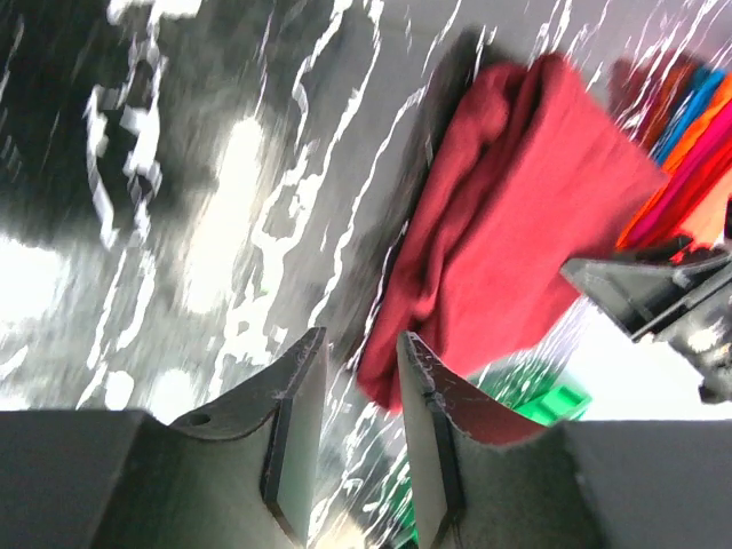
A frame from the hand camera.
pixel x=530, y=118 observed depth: 21 centimetres
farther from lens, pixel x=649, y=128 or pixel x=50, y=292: Pixel x=649, y=128
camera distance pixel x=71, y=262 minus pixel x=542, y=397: -62 centimetres
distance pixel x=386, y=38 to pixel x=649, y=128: 36 centimetres
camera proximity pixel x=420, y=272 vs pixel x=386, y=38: Pixel x=386, y=38
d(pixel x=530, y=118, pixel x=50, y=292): 20 centimetres
